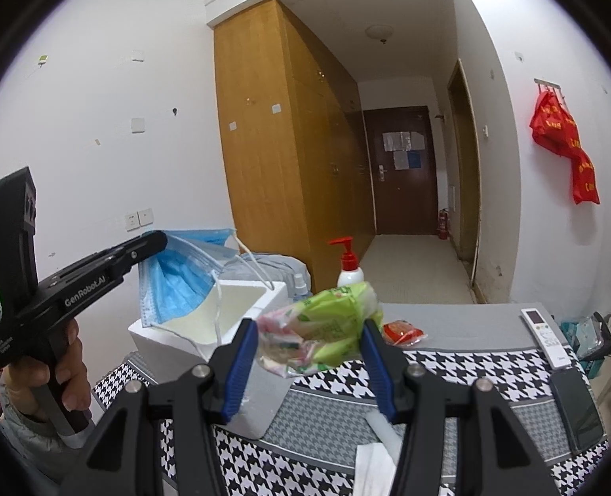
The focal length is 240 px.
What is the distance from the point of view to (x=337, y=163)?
83.82 inches

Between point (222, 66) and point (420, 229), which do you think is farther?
point (420, 229)

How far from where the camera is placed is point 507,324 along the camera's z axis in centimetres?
35.4

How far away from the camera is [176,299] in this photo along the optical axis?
0.602 feet

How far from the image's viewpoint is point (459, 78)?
1.471 meters

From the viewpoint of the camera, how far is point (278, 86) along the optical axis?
4.251 feet

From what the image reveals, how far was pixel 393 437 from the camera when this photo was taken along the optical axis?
214 millimetres

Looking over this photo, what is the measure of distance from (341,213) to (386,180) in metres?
1.807

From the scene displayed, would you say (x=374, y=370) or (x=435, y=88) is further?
(x=435, y=88)

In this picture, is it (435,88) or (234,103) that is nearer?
(234,103)

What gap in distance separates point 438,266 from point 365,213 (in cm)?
123.4

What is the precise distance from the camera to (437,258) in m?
2.616

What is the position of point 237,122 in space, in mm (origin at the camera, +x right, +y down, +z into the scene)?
(-475, -887, 1493)

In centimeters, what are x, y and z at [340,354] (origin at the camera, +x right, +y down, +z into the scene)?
(1.7, 5.1, 10.8)

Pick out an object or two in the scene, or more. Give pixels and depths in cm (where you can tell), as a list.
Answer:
- foam box (244,304)
- red packet (402,333): 39.3 cm
- dark phone (577,407)
- houndstooth table cover (465,368): 29.5 cm
- red-pump bottle (348,269): 39.1 cm
- white remote (545,336)

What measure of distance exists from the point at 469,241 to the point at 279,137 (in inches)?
89.96

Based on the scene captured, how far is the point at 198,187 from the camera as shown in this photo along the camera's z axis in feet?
4.731

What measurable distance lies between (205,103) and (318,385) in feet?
5.902
